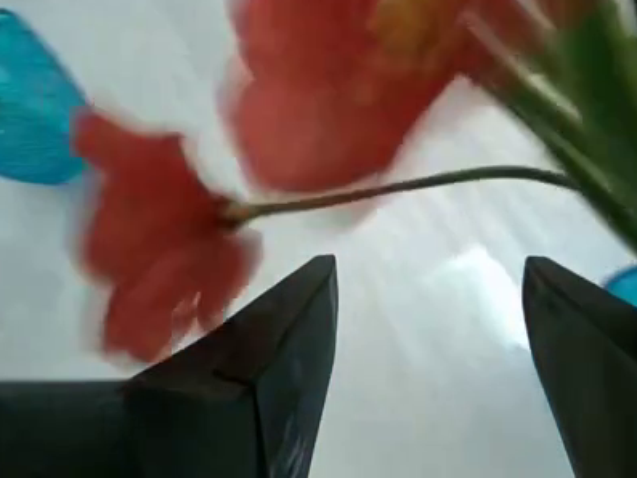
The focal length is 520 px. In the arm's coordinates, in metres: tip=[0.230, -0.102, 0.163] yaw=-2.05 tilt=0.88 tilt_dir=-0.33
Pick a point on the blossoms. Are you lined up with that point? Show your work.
Blossoms: pixel (329, 77)
Spot straight below the gripper: (463, 396)
Offset right in the picture ≈ -0.012 m
Offset up in the picture ≈ 0.022 m
Picture right, in the arm's axes = (cos(yaw), sin(yaw)) = (cos(-2.05), sin(-2.05)) = (-0.461, -0.887)
Picture up, in the arm's axes = (-sin(yaw), cos(yaw)) = (0.887, -0.461)
Move = offset right × picture right + offset up × picture up = -0.012 × (-0.461, -0.887) + 0.022 × (0.887, -0.461) = (0.025, 0.001) m
New position = tip + move = (0.230, -0.102) + (0.025, 0.001) = (0.255, -0.101) m
Length of the move = √(0.025² + 0.001²) = 0.025 m
Lined up (within 0.02 m)? 0.025 ≥ 0.02, so no
